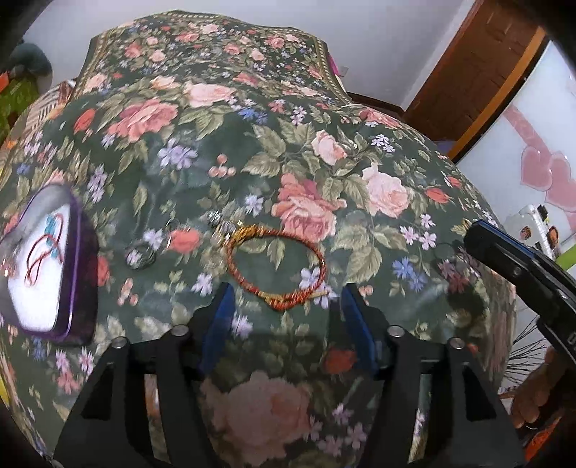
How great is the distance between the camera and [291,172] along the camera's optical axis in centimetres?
17.3

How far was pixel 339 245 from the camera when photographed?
0.511ft

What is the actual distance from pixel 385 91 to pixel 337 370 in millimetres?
2257

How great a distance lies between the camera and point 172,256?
124 millimetres

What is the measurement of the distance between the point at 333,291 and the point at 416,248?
6.7 centimetres

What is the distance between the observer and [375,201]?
166 millimetres

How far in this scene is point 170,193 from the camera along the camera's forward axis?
0.443 feet

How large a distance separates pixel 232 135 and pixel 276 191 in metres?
0.057

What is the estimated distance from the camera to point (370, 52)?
1.221 meters

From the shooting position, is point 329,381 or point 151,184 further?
point 151,184

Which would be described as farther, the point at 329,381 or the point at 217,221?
the point at 217,221

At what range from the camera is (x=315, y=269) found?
0.482 ft

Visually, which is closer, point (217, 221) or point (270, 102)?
point (217, 221)

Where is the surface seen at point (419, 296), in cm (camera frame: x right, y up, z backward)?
(8.3, -4.1, -11.9)

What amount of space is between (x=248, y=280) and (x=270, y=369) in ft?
0.176

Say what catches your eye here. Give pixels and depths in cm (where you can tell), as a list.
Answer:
- brown door (468, 61)
- floral bedspread (324, 151): 18.6 cm
- dark ring (140, 257)
- open purple heart-shaped tin (77, 273)

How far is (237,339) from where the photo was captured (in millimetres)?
108

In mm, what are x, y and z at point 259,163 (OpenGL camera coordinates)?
(-23, 53, -163)
